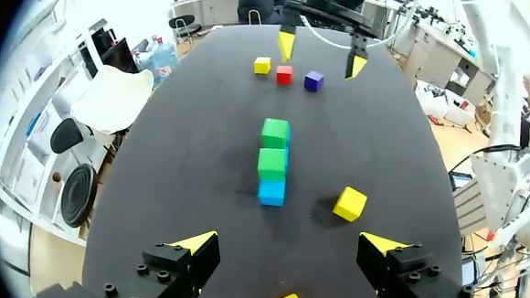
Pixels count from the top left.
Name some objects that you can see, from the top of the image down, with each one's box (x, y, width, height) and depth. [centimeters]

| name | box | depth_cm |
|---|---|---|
| office chair | [168, 15, 34, 33] | 143.4 |
| plastic water bottle | [153, 37, 25, 45] | 140.3 |
| yellow cube | [254, 57, 17, 18] | 39.0 |
| red cube | [277, 66, 15, 19] | 36.5 |
| purple cube | [304, 71, 19, 21] | 35.7 |
| green cube | [261, 118, 28, 31] | 24.3 |
| green cube | [258, 148, 28, 33] | 22.1 |
| blue cube | [258, 180, 28, 27] | 23.3 |
| yellow cube | [333, 186, 34, 36] | 22.8 |

